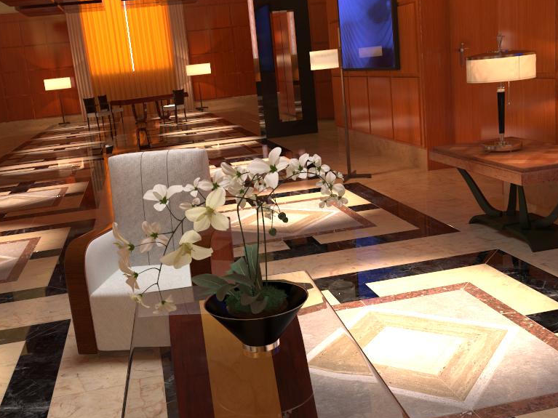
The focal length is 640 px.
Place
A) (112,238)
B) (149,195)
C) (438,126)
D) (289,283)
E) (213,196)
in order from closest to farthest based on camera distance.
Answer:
1. (213,196)
2. (149,195)
3. (289,283)
4. (112,238)
5. (438,126)

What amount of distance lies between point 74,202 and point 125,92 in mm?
15431

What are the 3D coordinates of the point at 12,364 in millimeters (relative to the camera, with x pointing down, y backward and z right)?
(797, -3279, -1368)

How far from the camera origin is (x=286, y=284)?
7.17 ft

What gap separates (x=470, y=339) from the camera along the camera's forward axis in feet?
10.2

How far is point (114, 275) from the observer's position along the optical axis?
3372mm

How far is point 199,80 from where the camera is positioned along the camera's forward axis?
2260 centimetres

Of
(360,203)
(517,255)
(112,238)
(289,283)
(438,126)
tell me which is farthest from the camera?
(438,126)

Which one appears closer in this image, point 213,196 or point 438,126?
point 213,196

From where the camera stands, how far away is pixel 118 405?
278cm

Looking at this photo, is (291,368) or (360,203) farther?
(360,203)

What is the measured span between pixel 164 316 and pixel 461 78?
5420mm

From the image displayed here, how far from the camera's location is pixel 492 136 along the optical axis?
256 inches

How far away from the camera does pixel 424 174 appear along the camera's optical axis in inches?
279

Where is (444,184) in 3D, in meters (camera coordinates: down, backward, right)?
(-0.25, -6.53, 1.67)

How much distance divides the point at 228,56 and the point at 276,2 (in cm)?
1161

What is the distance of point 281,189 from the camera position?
278 inches

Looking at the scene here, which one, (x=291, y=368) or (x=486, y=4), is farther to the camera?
(x=486, y=4)

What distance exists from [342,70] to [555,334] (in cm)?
450

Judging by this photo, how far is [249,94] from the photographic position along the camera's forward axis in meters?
23.1

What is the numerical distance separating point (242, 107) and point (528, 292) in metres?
17.6

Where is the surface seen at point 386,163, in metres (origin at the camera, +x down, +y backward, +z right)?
(-0.57, -8.05, 1.34)

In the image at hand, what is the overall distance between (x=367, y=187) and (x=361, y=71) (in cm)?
263
